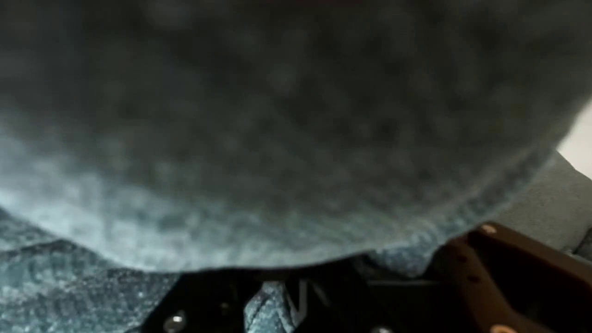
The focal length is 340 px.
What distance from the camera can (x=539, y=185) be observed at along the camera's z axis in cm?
71.6

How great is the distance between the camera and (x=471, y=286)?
0.277 ft

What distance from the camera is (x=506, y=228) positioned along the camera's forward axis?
0.12 m

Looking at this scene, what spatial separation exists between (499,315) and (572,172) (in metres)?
1.00

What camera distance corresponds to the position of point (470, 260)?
0.10 m

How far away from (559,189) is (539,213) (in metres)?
0.13

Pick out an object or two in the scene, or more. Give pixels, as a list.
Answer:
- blanket bulge (185, 231)

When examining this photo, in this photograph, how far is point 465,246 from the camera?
103mm

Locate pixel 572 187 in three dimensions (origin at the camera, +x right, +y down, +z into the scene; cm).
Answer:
(68.1, 4.6, 84.5)

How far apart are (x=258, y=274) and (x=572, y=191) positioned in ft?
3.37

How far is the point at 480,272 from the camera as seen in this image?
0.09 m

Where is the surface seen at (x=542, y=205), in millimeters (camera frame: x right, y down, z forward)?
(522, 79, 728)

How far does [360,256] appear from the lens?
0.318 feet

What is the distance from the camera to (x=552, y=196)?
76.4cm
